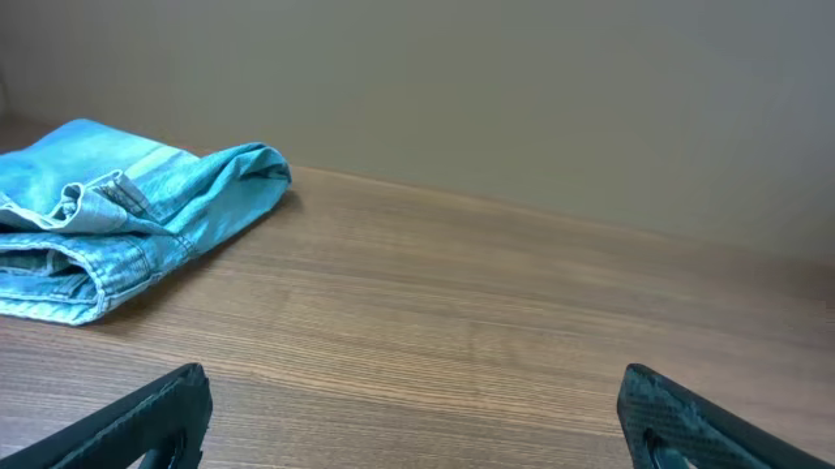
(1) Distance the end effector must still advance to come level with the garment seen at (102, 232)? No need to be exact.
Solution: 8 inches
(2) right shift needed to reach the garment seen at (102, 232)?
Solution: nope
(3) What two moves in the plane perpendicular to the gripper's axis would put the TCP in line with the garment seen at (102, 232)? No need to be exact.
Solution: 9 inches left / 2 inches down
